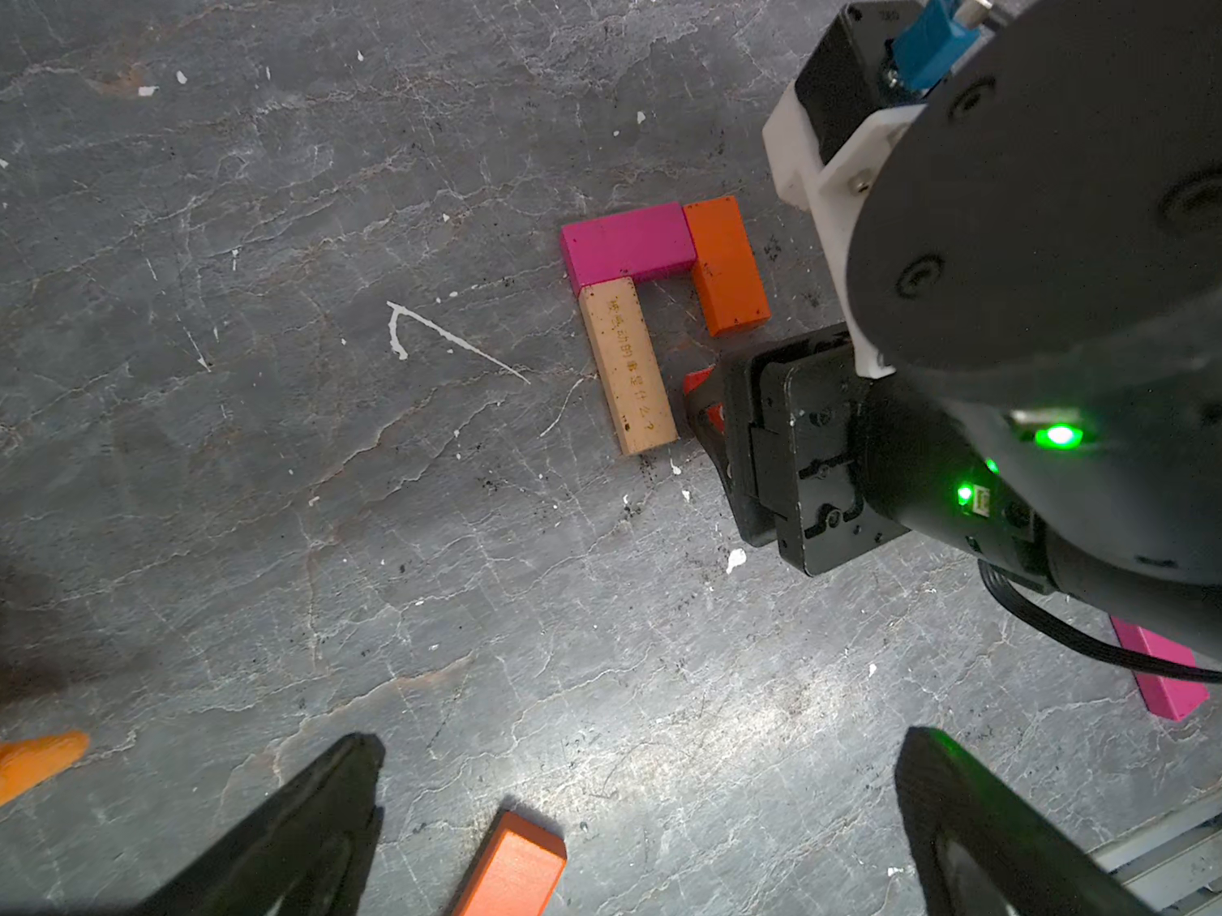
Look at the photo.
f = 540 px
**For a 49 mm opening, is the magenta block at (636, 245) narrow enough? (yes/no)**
Yes.

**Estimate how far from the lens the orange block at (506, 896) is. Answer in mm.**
215 mm.

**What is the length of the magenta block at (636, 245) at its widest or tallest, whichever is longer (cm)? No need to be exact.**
6 cm.

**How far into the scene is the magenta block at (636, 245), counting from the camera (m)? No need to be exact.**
0.26 m.

